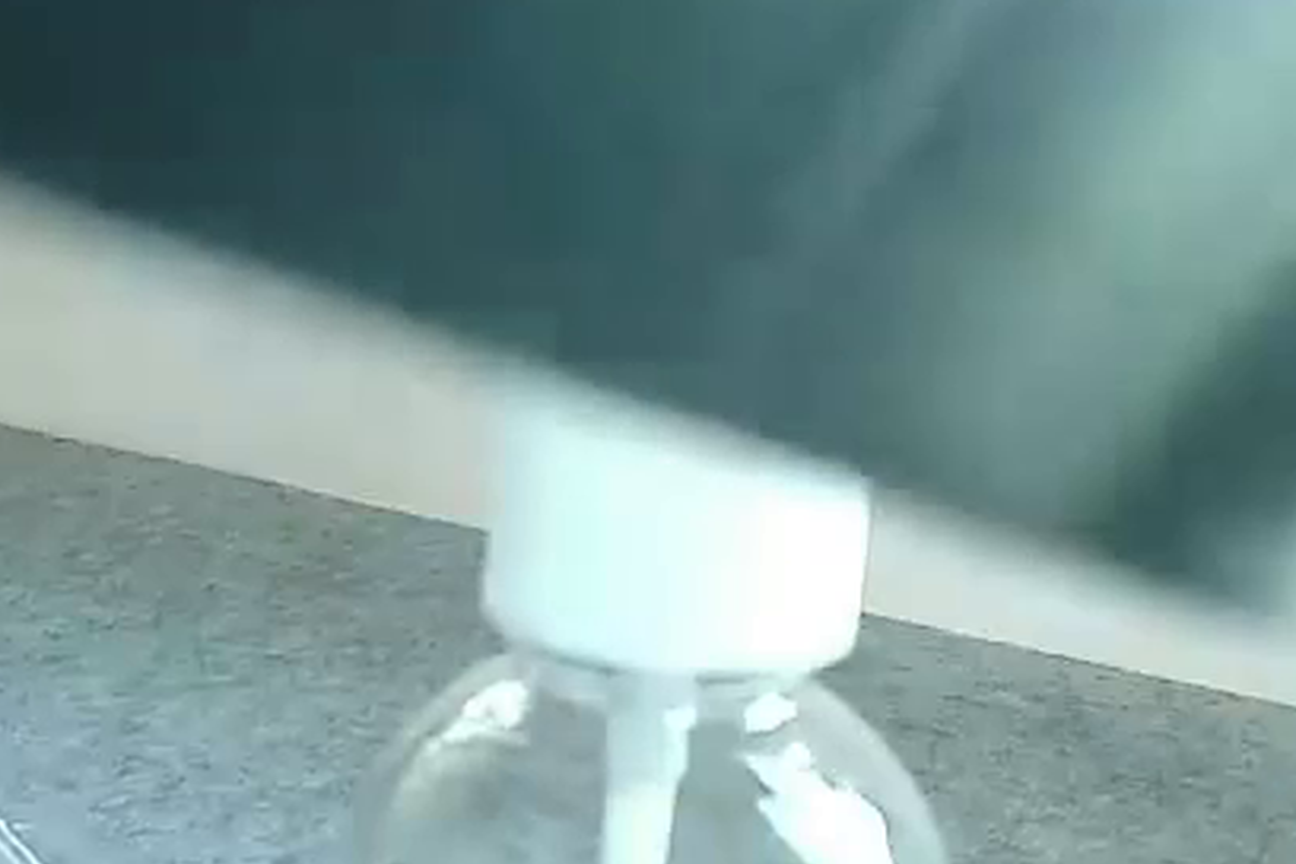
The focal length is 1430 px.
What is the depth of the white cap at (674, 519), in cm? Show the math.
Physical size ≈ 1.6 cm
Endpoints: (647, 672), (691, 425)
Size in the image = √((691 − 647)² + (672 − 425)²) = 251 px
Depth = focal length × physical size ÷ size in the image = 1430 × 1.6 ÷ 251 = 9.1 cm
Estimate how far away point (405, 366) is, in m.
0.55
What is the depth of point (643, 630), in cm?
8.8
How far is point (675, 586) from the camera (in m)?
0.09
